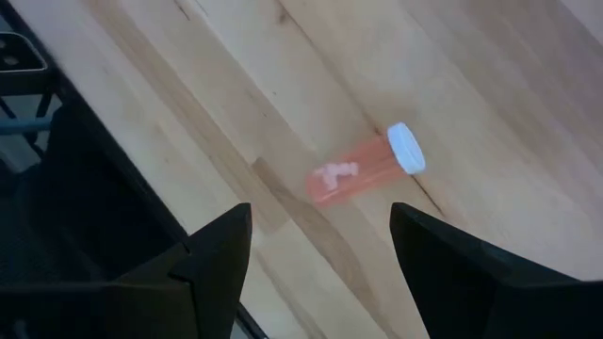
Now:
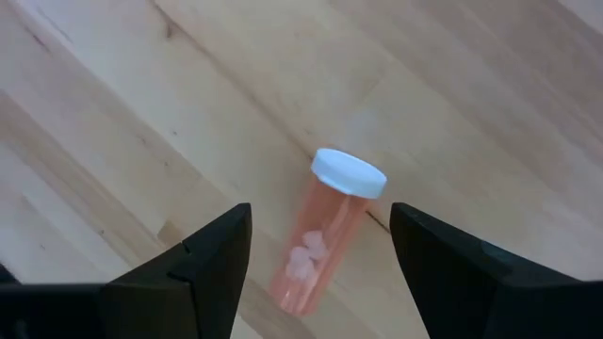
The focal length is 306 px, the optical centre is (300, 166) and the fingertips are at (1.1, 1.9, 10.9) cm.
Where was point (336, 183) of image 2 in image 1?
[394, 150]
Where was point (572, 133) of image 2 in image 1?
[578, 137]
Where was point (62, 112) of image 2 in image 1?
[192, 65]
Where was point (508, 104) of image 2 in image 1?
[534, 109]
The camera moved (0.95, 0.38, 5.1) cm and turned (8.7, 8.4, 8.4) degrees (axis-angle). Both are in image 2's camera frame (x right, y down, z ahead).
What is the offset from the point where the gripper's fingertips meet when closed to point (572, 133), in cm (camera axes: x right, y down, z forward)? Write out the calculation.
Match in image 1: (578, 137)
Lens distortion: small
Corrected for the turn = (578, 137) rotated by (-8.7, -8.4, -8.4) degrees = (500, 152)
Disparity in x = 500 − 572 = -72 px
Pixels from centre = 500 − 300 = 200 px
Depth = (focal length × move right − pixels from centre × move ahead) / disparity = (306 × 0.95 − 200 × 5.1) / (-72) = (290.7 − 1020) / (-72) = -729.3 / (-72) = 10.1 cm
Right of the camera ≈ 9.2 cm
Down from the camera ≈ -1.1 cm
Offset = (right, down, depth) − fingertips = (9.2, -1.1, 10.1) − (1.1, 1.9, 10.9) = (8.1, -3.0, -0.8) cm
Between the fingers? no
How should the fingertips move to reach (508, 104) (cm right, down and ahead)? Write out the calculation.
Match in image 1: (534, 109)
Lens distortion: small
Corrected for the turn = (534, 109) rotated by (-8.7, -8.4, -8.4) degrees = (459, 132)
Disparity in x = 459 − 508 = -49 px
Pixels from centre = 459 − 300 = 159 px
Depth = (focal length × move right − pixels from centre × move ahead) / disparity = (306 × 0.95 − 159 × 5.1) / (-49) = (290.7 − 810.9) / (-49) = -520.2 / (-49) = 10.6 cm
Right of the camera = (x − centre x) × depth / focal length = (508 − 300) × 10.6 / 306 = 7.2 cm
Down from the camera = (y − centre y) × depth / focal length = (104 − 166) × 10.6 / 306 = -2.1 cm
Offset = (right, down, depth) − fingertips = (7.2, -2.1, 10.6) − (1.1, 1.9, 10.9) = (6.1, -4.0, -0.3) cm
Between the fingers? no
